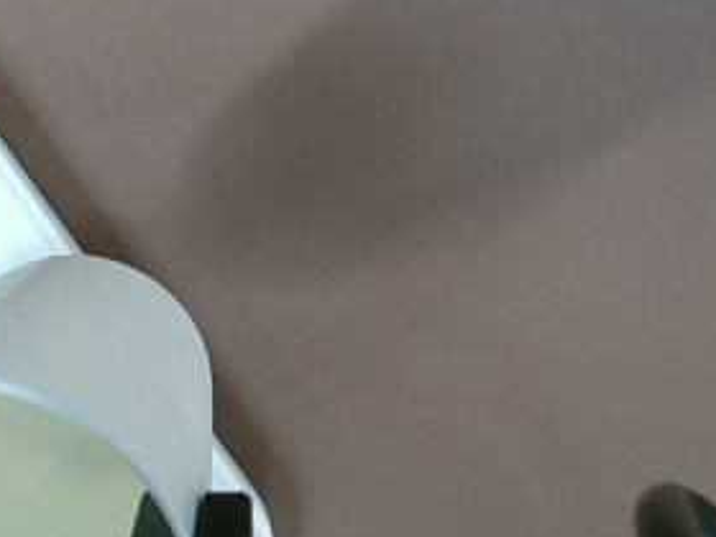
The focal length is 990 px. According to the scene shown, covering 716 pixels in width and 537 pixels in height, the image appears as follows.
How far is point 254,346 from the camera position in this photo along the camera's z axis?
0.977 feet

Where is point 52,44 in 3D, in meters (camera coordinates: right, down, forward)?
(-0.086, -0.063, 0.267)

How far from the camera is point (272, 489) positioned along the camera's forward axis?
0.314m

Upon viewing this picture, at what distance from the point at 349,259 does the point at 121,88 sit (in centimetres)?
8.2

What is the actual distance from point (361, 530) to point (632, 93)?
0.155 meters

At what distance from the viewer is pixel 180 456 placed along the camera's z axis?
0.157m

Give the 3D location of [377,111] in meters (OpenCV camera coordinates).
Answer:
(0.005, -0.044, 0.275)

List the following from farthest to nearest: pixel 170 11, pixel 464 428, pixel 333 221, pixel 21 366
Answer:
pixel 464 428 > pixel 333 221 > pixel 170 11 > pixel 21 366

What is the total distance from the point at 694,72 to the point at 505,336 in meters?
0.090

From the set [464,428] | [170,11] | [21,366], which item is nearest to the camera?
[21,366]

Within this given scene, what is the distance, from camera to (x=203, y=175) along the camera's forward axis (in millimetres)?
281

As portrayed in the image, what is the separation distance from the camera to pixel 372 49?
27.0 cm

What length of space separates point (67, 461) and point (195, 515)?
82 mm

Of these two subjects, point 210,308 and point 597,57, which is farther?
point 210,308

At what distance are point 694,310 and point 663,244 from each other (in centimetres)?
2.2

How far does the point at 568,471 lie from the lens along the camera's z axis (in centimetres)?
31.2

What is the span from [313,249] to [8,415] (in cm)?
10.3

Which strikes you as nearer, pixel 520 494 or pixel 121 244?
pixel 121 244

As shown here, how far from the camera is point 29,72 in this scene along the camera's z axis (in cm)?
27.0

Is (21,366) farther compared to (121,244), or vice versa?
(121,244)

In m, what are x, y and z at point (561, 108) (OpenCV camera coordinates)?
(0.055, -0.044, 0.276)

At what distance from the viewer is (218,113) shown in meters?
0.275

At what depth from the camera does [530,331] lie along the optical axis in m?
0.297
